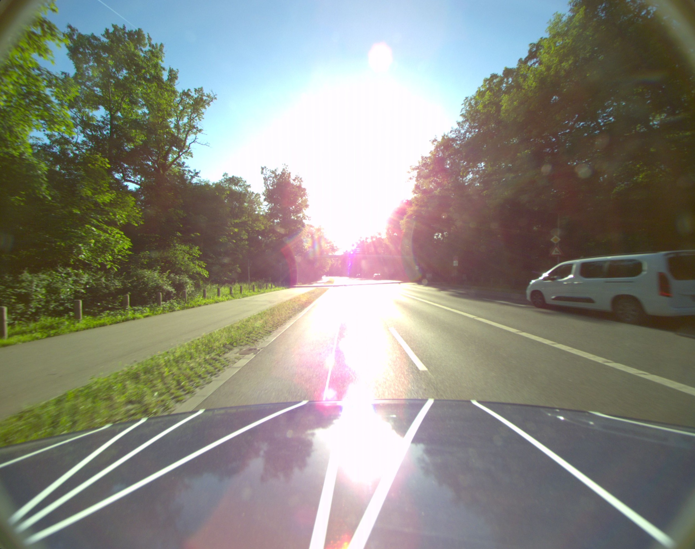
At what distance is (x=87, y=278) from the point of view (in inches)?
376

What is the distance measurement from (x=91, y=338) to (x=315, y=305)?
28.5 feet

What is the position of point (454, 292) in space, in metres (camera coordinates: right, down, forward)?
(8.04, 1.19, 18.61)

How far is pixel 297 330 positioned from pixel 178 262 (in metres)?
11.6

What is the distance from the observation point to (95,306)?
963cm

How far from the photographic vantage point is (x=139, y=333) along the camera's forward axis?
7455 millimetres

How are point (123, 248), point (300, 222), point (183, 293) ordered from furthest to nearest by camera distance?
point (300, 222)
point (183, 293)
point (123, 248)

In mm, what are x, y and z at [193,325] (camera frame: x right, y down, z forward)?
(-5471, 1693, 8587)

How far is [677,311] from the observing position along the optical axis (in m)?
5.32

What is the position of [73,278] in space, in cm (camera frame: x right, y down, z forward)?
(-1013, 7, 898)

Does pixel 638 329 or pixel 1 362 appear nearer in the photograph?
pixel 1 362

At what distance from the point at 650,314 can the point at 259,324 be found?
10.5 meters

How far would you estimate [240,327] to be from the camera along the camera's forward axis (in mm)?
8063

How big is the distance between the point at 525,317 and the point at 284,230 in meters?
42.5

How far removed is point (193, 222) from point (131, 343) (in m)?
15.0

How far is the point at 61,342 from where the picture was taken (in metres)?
6.46

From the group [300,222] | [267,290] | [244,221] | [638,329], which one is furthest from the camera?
[244,221]

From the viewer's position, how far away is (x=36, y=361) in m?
5.03

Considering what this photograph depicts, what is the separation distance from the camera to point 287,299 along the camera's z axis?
17.3 meters

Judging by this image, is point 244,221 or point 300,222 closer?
point 300,222

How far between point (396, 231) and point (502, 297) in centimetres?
5259

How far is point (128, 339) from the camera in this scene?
21.9 ft

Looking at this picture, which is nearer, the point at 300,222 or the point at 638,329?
the point at 638,329
